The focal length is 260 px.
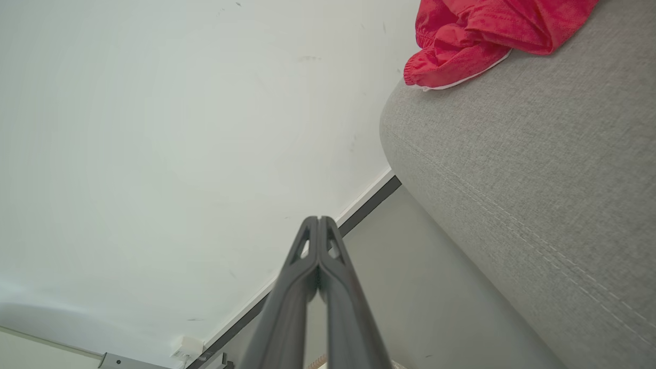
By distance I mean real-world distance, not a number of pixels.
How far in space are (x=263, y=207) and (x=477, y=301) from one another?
0.558m

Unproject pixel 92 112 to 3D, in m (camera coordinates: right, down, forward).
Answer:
(-0.513, -0.159, 0.545)

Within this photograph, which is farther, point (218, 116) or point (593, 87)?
point (218, 116)

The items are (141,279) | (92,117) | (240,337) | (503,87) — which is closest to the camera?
(503,87)

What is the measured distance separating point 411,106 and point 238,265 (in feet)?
2.339

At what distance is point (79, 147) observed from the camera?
0.568m

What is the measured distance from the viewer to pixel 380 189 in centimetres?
77.4

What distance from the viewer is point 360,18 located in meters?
0.572

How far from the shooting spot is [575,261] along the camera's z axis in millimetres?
147

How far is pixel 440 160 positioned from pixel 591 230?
0.143 m

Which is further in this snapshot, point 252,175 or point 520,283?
point 252,175

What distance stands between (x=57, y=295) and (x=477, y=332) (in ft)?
3.835

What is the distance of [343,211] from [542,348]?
0.543 m

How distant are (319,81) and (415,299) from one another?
535 mm

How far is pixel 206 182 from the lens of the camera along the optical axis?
66.6 centimetres

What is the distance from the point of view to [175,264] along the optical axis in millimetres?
761

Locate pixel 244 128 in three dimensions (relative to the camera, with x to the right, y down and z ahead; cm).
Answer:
(-20.1, -13.2, 62.6)

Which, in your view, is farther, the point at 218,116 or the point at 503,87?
the point at 218,116

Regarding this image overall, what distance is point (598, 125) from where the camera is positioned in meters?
0.155

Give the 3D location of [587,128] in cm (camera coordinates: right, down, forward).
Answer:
(16.1, -3.5, 15.9)

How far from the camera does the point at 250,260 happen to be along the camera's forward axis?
810 millimetres

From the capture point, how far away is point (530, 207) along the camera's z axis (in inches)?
6.97

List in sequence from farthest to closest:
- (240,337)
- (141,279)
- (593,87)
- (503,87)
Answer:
(240,337), (141,279), (503,87), (593,87)
